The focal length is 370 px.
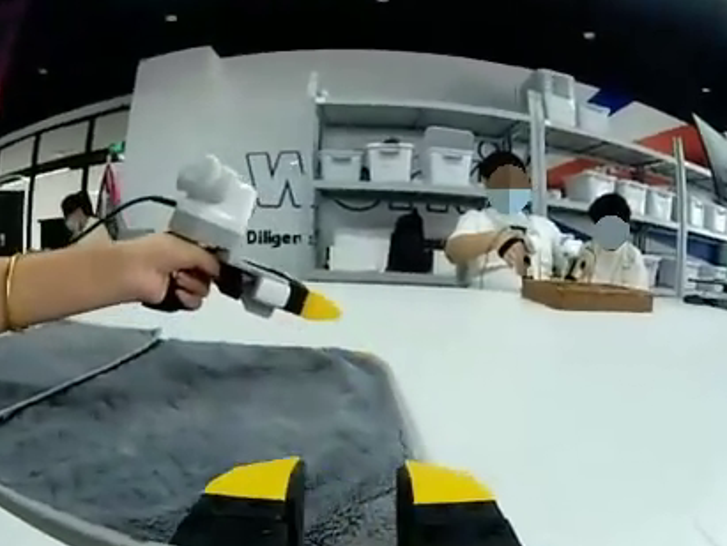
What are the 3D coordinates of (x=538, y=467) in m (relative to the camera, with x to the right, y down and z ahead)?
(0.110, 0.117, 0.190)

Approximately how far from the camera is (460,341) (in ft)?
1.664

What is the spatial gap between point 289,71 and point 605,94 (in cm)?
305.2

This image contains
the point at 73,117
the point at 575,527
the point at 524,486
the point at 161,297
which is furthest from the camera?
the point at 73,117

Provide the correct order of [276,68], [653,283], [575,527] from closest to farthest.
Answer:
[575,527] < [653,283] < [276,68]

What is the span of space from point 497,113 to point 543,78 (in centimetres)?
56.9

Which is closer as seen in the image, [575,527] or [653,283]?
[575,527]

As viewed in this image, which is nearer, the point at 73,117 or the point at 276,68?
the point at 276,68

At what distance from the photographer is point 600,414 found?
25.4 cm

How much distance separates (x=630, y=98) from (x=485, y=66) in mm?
1693

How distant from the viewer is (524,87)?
2.525 metres

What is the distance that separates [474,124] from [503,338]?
238.9cm

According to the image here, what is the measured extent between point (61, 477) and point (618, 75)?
4.049 m

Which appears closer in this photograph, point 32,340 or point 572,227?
point 32,340

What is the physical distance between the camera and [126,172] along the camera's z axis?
8.495 ft

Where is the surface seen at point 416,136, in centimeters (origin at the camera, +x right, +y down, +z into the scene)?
(42.3, -106.3, 277.1)

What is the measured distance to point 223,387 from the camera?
0.288m

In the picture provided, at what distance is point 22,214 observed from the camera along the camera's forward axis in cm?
200.6

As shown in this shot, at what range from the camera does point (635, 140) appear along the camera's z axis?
2.930 metres

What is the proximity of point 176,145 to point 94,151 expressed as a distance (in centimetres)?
163.2

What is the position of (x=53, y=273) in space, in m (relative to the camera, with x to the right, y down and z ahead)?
(-0.241, -0.004, 0.219)

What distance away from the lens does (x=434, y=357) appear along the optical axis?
0.428 meters

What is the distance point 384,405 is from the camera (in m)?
0.266
